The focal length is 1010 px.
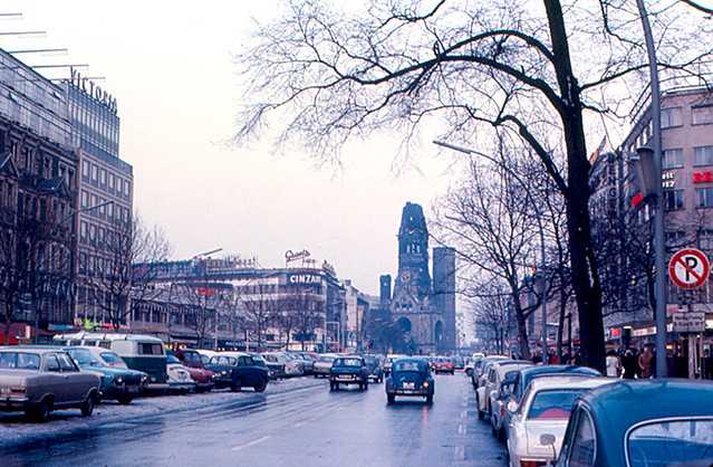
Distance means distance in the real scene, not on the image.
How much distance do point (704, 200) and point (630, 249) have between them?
107 feet

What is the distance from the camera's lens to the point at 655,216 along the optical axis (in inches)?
663

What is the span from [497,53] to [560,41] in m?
1.32

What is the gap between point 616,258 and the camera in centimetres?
4359

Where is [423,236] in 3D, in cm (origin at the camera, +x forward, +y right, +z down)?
(4934, 326, 14)

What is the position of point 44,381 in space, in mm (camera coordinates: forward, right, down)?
(22844, -7033, 3328)

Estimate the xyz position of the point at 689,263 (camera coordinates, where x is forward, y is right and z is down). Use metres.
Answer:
(15.90, 5.21, 0.46)

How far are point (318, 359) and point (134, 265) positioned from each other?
48.6 ft

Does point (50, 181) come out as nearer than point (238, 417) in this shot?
No

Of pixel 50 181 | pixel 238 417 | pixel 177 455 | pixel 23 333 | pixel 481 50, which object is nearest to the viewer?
pixel 177 455

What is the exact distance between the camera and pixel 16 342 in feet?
199

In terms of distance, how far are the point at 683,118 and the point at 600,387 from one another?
67.2 m

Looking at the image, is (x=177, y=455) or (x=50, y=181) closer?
(x=177, y=455)

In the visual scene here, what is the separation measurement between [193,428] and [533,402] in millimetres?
11813

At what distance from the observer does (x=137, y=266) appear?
225ft

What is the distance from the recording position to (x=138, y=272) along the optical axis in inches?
2739

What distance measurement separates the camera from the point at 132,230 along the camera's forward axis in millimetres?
62938

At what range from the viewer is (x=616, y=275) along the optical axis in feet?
136

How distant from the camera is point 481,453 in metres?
18.6

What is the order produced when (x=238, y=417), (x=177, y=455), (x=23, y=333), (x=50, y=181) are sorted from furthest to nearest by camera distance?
(x=50, y=181) → (x=23, y=333) → (x=238, y=417) → (x=177, y=455)

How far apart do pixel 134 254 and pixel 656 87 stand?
5053cm

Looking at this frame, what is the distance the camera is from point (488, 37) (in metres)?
21.1

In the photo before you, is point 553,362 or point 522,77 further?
point 553,362
